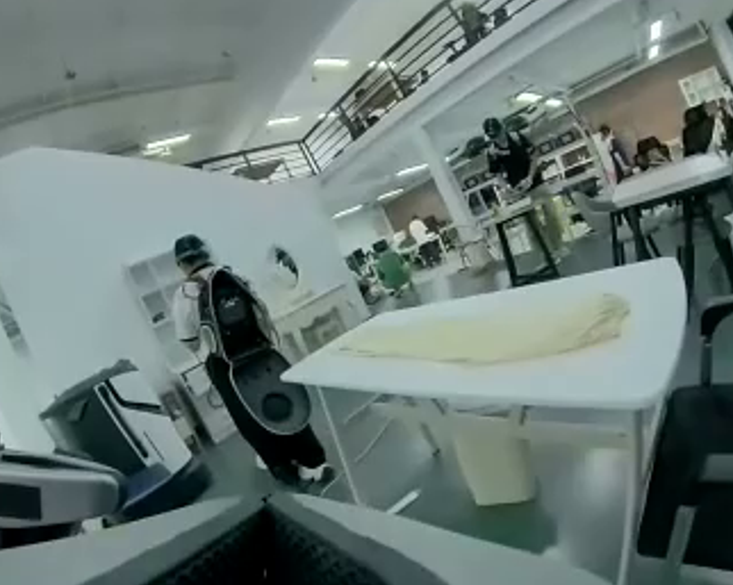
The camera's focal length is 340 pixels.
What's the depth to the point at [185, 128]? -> I'd estimate 7.57 meters.
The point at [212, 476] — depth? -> Approximately 2.18 meters.
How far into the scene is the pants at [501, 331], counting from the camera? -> Its depth is about 0.85 meters.
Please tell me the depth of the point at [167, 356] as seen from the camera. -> I'd estimate 2.86 meters.
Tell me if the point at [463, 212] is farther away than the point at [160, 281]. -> yes
